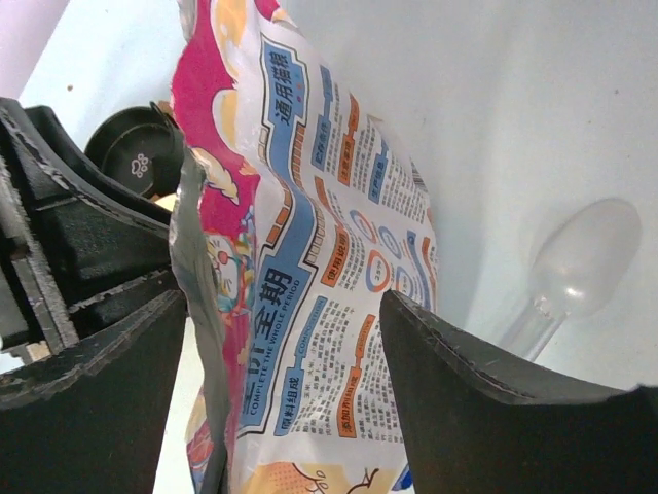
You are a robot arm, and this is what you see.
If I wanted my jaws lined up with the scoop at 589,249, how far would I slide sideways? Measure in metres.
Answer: 0.270 metres to the right.
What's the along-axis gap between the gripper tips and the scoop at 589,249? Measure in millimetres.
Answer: Roughly 163 millimetres.
